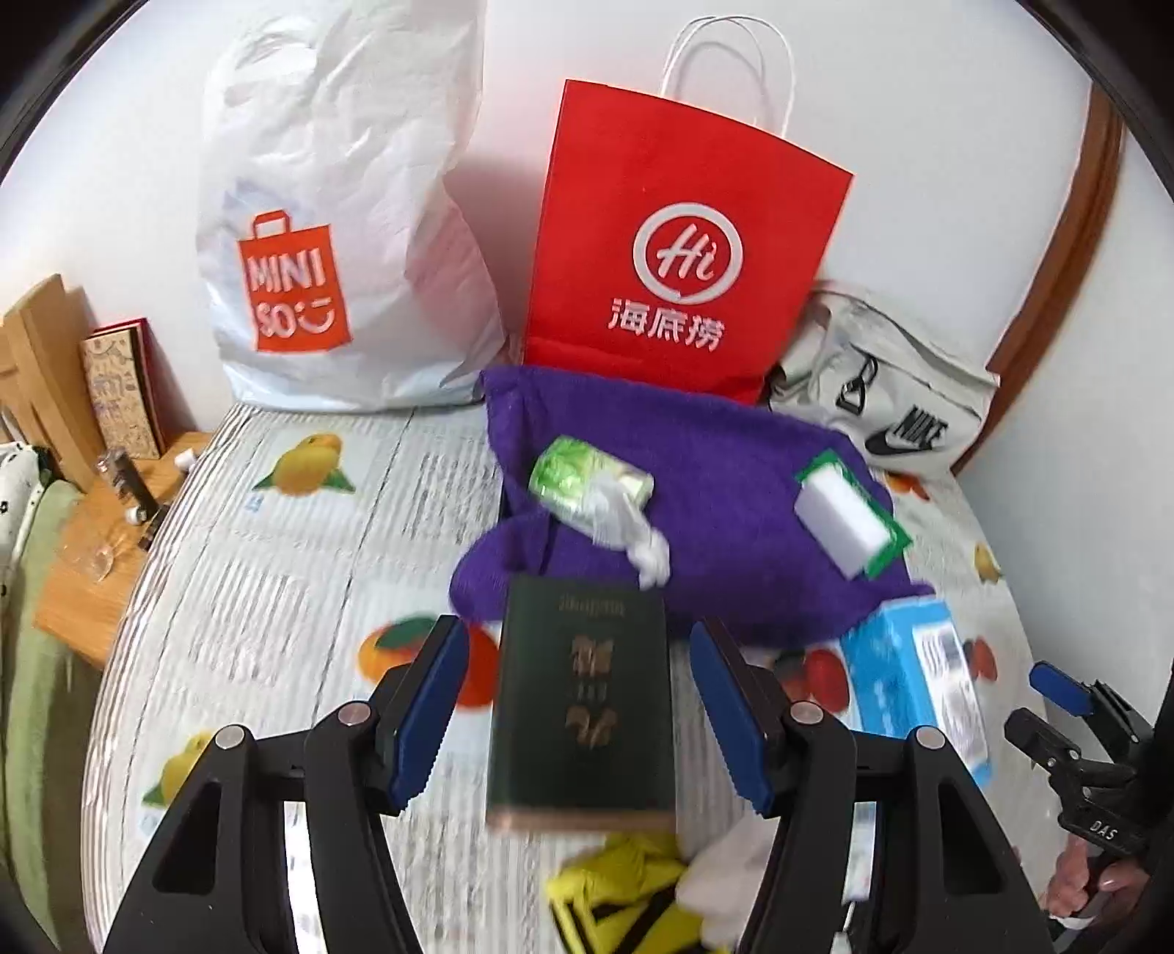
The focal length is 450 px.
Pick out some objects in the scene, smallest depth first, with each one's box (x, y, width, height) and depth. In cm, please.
- blue white box: [841, 597, 151, 187], 21.9 cm
- red paper bag: [525, 80, 327, 324], 28.9 cm
- green tissue pack: [528, 436, 127, 100], 29.9 cm
- white Nike bag: [770, 283, 229, 193], 37.1 cm
- purple towel: [450, 367, 481, 281], 37.3 cm

